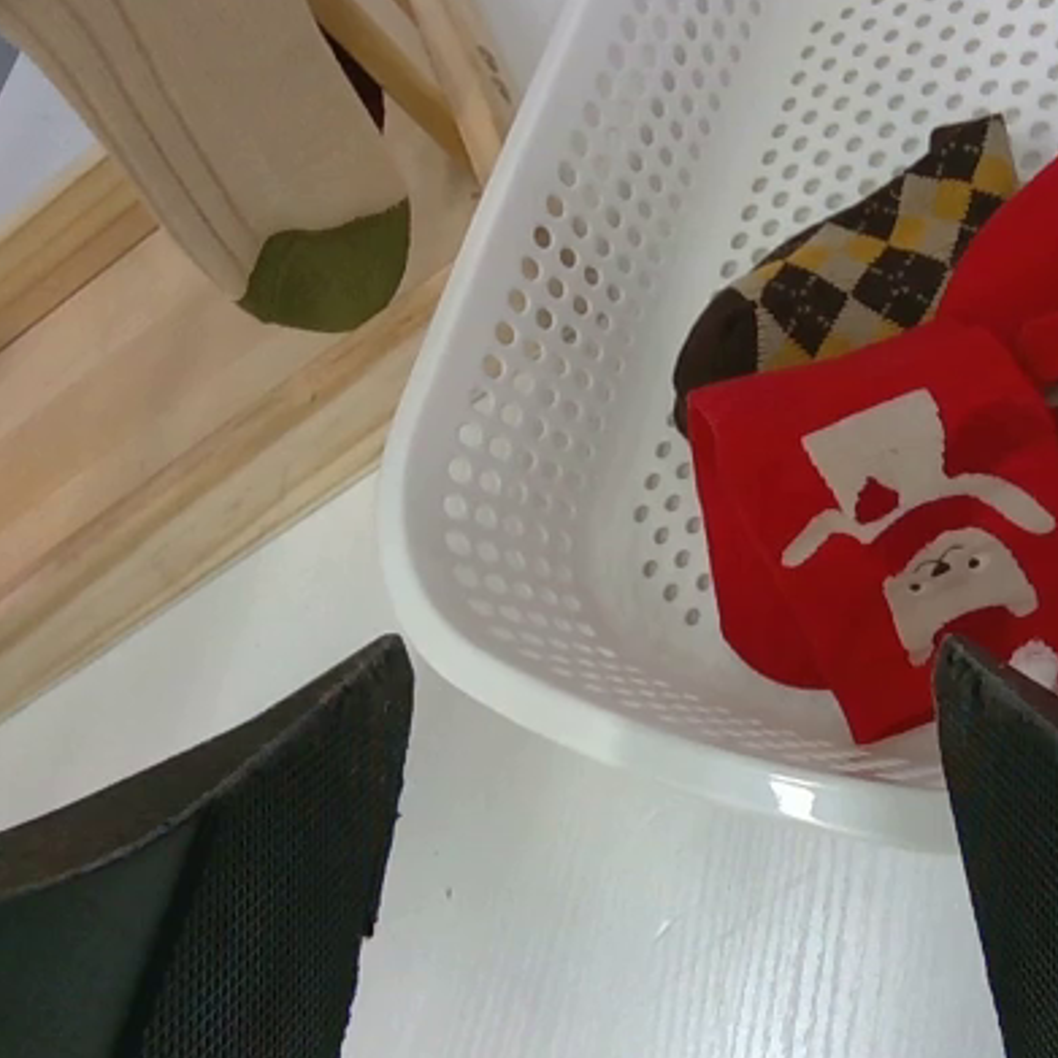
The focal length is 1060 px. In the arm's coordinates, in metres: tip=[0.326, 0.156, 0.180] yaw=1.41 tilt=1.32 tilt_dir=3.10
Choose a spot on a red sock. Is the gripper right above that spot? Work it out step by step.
Red sock: at (888, 491)
Spot straight below the gripper: (842, 770)
Offset right in the image ≈ 0.009 m
Offset up in the image ≈ 0.072 m
Image right, in the arm's axes = (cos(yaw), sin(yaw)) = (cos(1.41), sin(1.41)) = (0.160, 0.987)
Image up, in the arm's axes = (-sin(yaw), cos(yaw)) = (-0.987, 0.160)
Move = offset right × image right + offset up × image up = 0.009 × (0.160, 0.987) + 0.072 × (-0.987, 0.160) = (-0.070, 0.020) m
Target = tip + move = (0.326, 0.156) + (-0.070, 0.020) = (0.256, 0.176) m
Distance to move = √((-0.070)² + 0.020²) = 0.073 m
Lined up (within 0.02 m)? 0.073 ≥ 0.02, so no
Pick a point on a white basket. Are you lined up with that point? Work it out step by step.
White basket: at (775, 28)
Spot straight below the gripper: (842, 770)
Offset right in the image ≈ -0.026 m
Offset up in the image ≈ 0.297 m
Image right, in the arm's axes = (cos(yaw), sin(yaw)) = (cos(1.41), sin(1.41)) = (0.160, 0.987)
Image up, in the arm's axes = (-sin(yaw), cos(yaw)) = (-0.987, 0.160)
Move = offset right × image right + offset up × image up = -0.026 × (0.160, 0.987) + 0.297 × (-0.987, 0.160) = (-0.297, 0.022) m
Target = tip + move = (0.326, 0.156) + (-0.297, 0.022) = (0.029, 0.178) m
Distance to move = √((-0.297)² + 0.022²) = 0.298 m
Lined up (within 0.02 m)? 0.298 ≥ 0.02, so no
